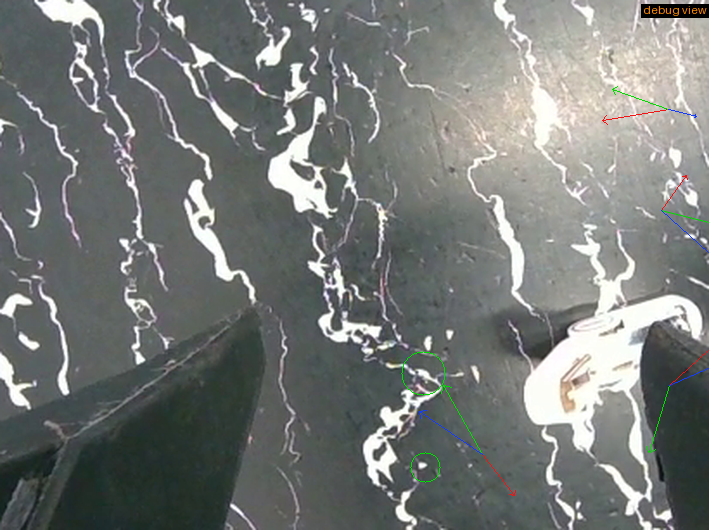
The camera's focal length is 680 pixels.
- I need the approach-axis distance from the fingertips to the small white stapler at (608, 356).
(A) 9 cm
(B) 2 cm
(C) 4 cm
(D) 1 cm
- (A)
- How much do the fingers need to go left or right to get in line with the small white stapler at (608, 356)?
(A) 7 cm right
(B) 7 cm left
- (A)
